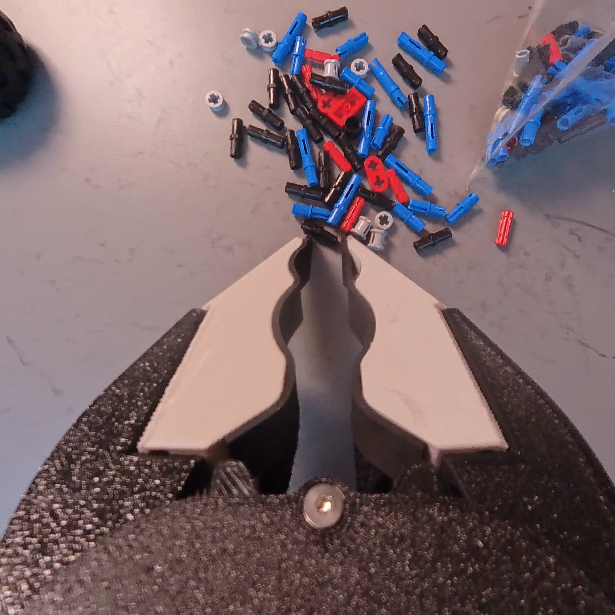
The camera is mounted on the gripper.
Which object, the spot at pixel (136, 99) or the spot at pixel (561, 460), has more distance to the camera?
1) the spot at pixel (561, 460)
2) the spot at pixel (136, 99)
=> 2
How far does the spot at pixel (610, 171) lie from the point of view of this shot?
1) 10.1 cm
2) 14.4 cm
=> 2
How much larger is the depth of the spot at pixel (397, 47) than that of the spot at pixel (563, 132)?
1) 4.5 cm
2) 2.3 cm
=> 2
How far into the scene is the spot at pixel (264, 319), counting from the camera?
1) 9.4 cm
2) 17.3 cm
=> 1
